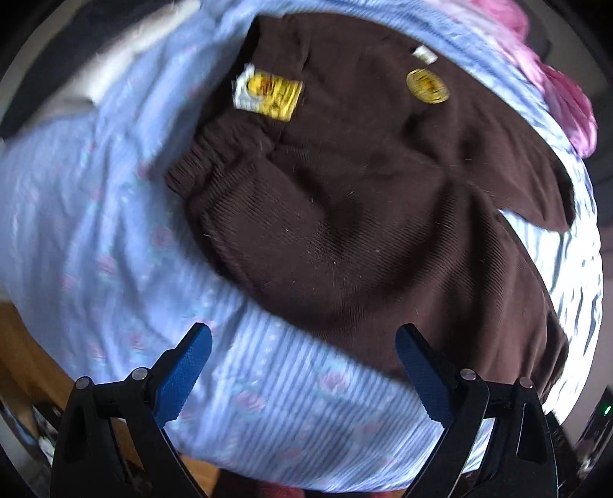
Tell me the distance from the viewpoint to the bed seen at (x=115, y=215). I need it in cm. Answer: 10.4 cm
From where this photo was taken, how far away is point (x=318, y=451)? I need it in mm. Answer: 112 mm
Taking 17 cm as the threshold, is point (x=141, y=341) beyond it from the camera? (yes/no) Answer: no
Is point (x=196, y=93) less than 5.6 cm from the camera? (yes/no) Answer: no
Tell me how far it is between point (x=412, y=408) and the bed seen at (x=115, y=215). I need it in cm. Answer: 21.9 cm
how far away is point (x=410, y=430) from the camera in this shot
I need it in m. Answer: 0.118 m
